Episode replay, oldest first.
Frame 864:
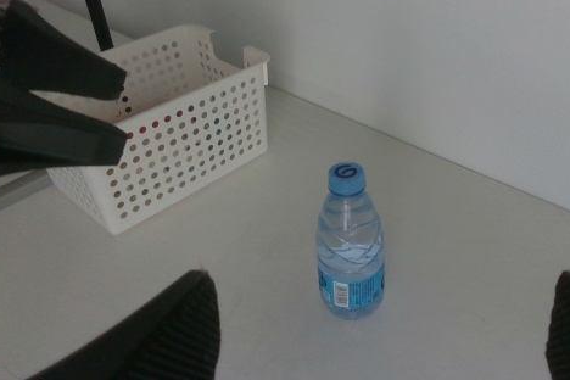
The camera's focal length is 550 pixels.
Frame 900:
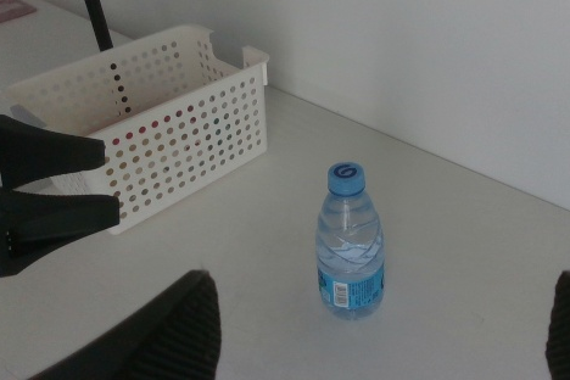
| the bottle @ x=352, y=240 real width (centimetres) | 6 |
